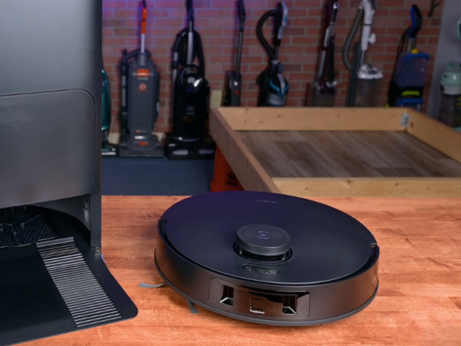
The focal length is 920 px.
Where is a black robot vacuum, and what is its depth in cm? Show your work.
Pixel: (267, 258)
Opposite edges: (159, 240), (377, 276)
Apparent size = √((377 − 159)² + (276 − 240)²) = 221 px
Physical size ≈ 35.0 cm
Distance = focal length × physical size / apparent size = 920 × 35.0 / 221 = 145.7 cm
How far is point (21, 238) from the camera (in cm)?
156.7
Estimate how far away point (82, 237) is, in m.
1.572
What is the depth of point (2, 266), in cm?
153.2
